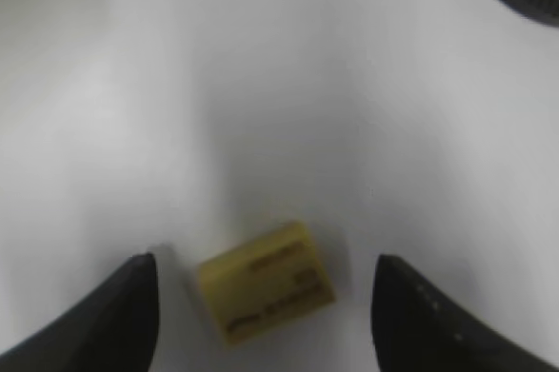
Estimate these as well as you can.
- The gripper needs to line up with the erasers at x=267, y=282; what side-to-side move does that take? Answer in centimeters.
- right: 0.1 centimetres
- Along the viewing direction, how far away is the erasers at x=267, y=282?
A) 12.3 centimetres B) 4.3 centimetres C) 2.5 centimetres D) 7.3 centimetres
- A
